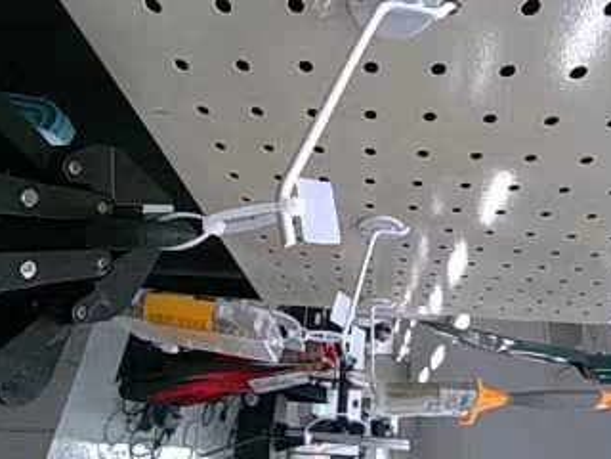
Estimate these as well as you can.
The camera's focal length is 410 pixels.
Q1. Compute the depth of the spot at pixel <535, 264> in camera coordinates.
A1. 330 mm.

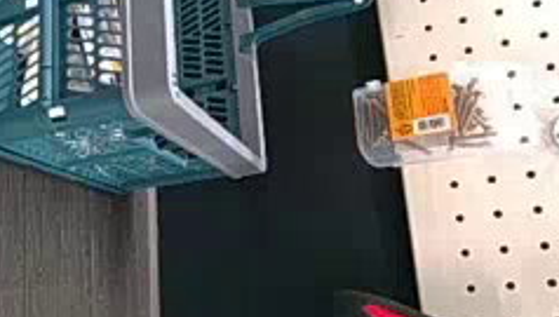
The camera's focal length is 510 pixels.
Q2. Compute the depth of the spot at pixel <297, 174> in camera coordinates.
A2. 558 mm.

